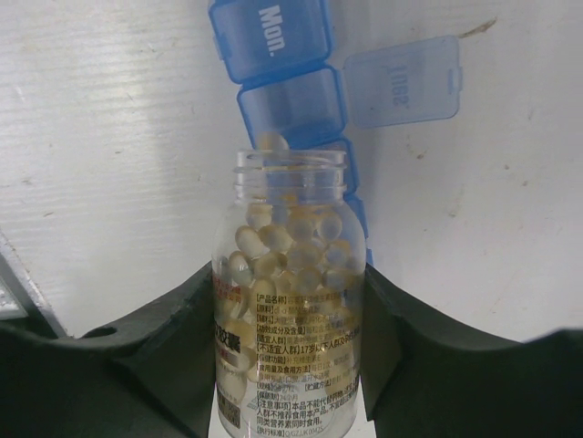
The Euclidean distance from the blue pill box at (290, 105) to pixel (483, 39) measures 8.8 centimeters.
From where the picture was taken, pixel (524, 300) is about 23.4 centimeters away.
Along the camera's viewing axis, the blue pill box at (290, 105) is 13.4 centimeters out.
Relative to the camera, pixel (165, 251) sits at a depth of 19.1 centimeters.
